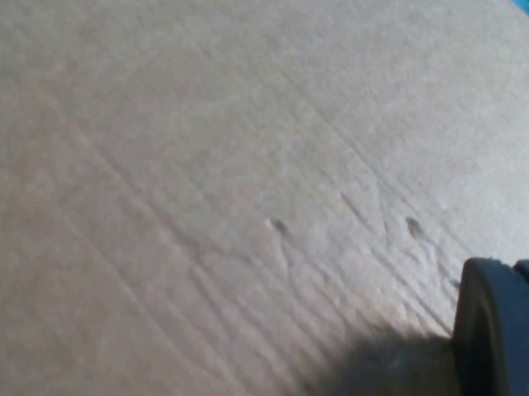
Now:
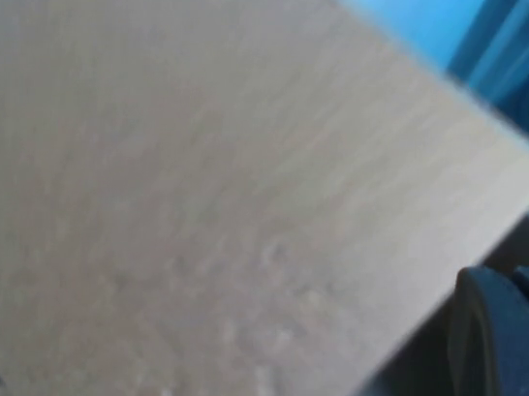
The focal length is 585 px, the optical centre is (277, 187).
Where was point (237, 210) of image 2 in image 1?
[318, 129]
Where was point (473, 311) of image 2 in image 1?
on the gripper
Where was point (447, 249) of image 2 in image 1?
out of view
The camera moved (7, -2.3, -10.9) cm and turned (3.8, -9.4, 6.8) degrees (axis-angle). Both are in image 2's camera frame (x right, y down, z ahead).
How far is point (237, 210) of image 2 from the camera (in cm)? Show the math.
Same point in image 1: (318, 129)
Lens distortion: small
With the camera's turn undone = (318, 129) rotated by (-3.8, 9.4, -6.8) degrees = (411, 157)
Disparity in x = 411 - 237 = 174 px
Pixels from centre = 411 - 277 = 134 px
Depth = (focal length * move right - pixels from centre * move ahead) / disparity = (585 * 7 - 134 * (-10.9)) / 174 = (4095 - (-1460.6)) / 174 = 5555.6 / 174 = 31.9 cm
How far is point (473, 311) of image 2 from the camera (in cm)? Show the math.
Same point in image 1: it moves with the camera, so can't triangulate
Depth by eye: about 10.1 cm
